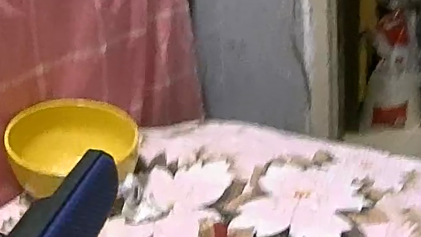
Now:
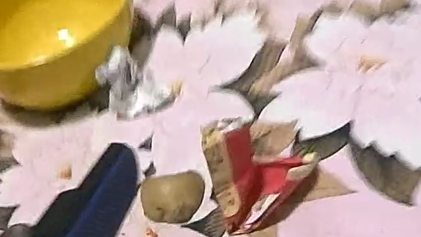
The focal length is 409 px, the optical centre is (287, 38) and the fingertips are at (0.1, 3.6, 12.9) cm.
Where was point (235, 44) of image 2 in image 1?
[212, 181]
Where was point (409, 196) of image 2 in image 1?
out of view
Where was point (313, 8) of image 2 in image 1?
[266, 160]
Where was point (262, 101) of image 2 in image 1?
[231, 216]
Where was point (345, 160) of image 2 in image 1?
out of view
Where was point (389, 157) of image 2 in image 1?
out of view
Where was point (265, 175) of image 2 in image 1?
out of view
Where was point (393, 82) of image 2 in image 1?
[316, 204]
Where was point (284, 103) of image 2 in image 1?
[245, 217]
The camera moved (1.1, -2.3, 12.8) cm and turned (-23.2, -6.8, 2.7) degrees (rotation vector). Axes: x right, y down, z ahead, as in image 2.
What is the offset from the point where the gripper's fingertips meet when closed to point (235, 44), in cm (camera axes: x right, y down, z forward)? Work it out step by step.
Same point in image 1: (212, 181)
Lens distortion: too large to triangulate
Depth by eye: about 26.2 cm
Right of the camera = (x - centre x) * depth / focal length = (235 - 287) * 26.2 / 409 = -3.3 cm
Down from the camera = (y - centre y) * depth / focal length = (44 - 38) * 26.2 / 409 = 0.4 cm
Offset = (right, down, depth) - fingertips = (-3.3, 0.4, 26.2) - (0.1, 3.6, 12.9) = (-3.4, -3.2, 13.3) cm
Would the fingertips close on that exact spot? no
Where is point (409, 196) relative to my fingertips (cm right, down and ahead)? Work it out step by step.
Same point in image 1: out of view, so can't triangulate
Depth by eye: about 16.4 cm
Right of the camera: about 5.4 cm
Down from the camera: about 6.9 cm
Offset = (right, down, depth) - fingertips = (5.4, 6.9, 16.4) - (0.1, 3.6, 12.9) = (5.3, 3.3, 3.5) cm
Would the fingertips close on that exact spot? no
